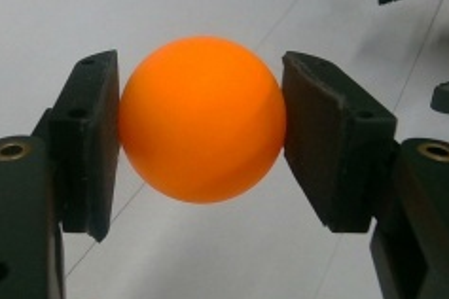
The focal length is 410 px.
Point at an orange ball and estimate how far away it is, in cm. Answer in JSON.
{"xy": [199, 106], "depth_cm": 9.0}
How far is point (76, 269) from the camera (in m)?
0.17
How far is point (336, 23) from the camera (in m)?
0.30
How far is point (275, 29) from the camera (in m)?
0.28
